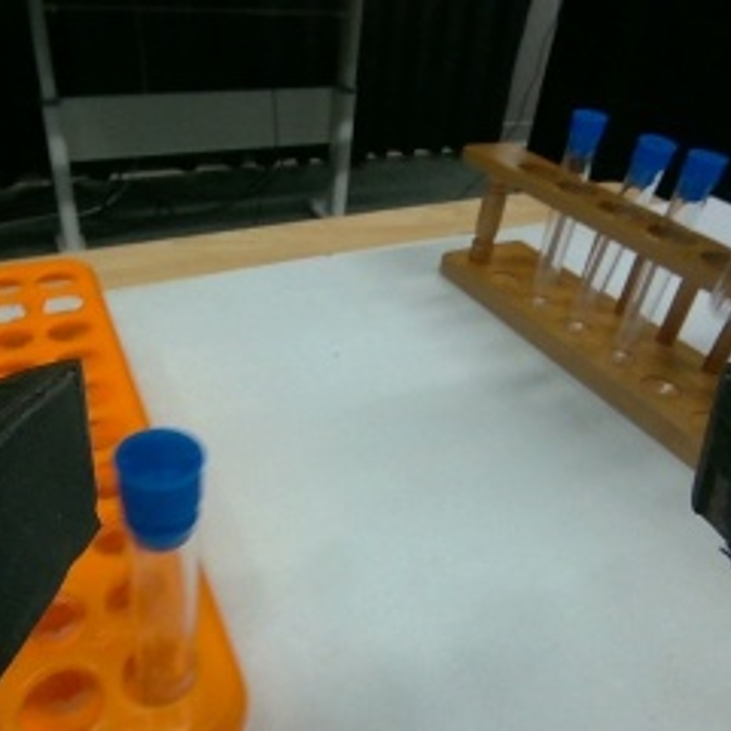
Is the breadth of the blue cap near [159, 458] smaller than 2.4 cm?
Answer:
yep
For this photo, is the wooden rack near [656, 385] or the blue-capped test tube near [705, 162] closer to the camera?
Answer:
the blue-capped test tube
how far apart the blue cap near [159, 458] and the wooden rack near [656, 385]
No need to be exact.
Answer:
29 cm
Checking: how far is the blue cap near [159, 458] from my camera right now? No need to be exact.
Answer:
12 cm
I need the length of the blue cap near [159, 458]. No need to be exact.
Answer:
2 cm
